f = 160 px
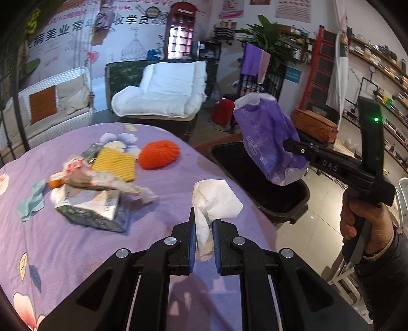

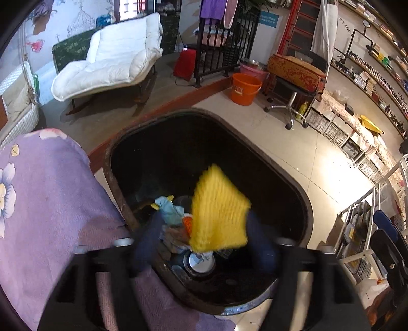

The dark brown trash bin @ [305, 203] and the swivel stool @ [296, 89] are 129 centimetres apart.
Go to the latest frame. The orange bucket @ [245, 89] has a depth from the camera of 127 centimetres.
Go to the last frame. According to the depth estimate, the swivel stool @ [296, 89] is 103 centimetres from the camera.
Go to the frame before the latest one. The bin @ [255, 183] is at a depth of 55 centimetres.
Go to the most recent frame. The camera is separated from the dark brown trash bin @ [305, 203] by 18 centimetres.
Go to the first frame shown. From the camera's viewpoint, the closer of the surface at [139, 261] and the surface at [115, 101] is the surface at [139, 261].
